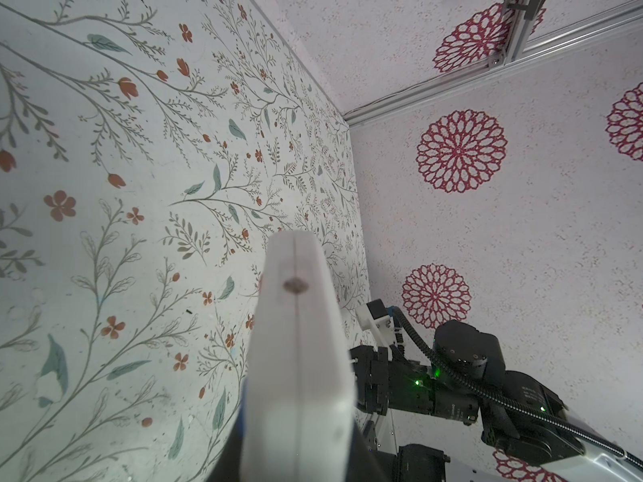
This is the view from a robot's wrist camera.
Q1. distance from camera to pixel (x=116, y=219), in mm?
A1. 180 millimetres from the camera.

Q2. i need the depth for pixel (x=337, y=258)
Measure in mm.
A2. The camera is 577 millimetres from pixel (x=337, y=258).

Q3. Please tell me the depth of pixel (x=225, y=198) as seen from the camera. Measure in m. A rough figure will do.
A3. 0.29 metres, roughly.

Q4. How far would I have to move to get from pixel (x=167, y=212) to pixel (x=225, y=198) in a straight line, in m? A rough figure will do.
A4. Just about 0.07 metres.

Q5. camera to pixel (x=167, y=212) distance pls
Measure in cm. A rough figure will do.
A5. About 22 centimetres.

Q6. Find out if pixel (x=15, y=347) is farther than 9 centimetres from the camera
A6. Yep

